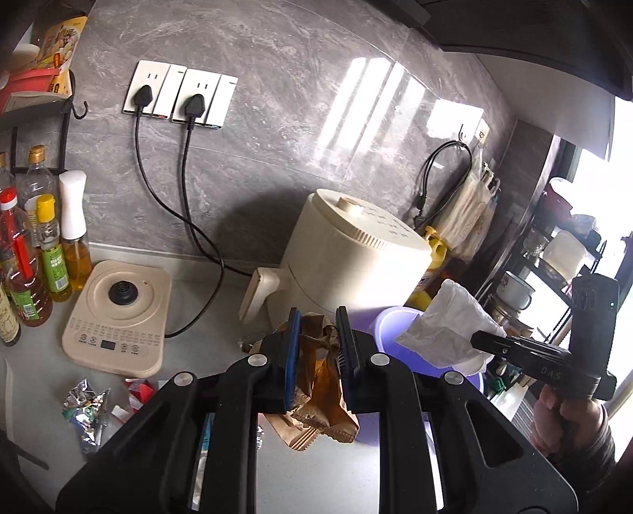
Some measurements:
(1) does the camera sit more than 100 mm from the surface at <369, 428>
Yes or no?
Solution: yes
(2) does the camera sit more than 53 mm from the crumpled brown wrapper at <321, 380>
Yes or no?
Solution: yes
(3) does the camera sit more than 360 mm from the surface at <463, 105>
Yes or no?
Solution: yes
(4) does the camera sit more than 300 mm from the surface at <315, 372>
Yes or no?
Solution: no
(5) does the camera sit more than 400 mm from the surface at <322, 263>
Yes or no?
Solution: no
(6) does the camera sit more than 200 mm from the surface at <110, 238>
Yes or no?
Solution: yes
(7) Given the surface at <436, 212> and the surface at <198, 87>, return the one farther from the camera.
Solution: surface at <436, 212>
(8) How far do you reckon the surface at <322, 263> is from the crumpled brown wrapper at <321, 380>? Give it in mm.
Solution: 226
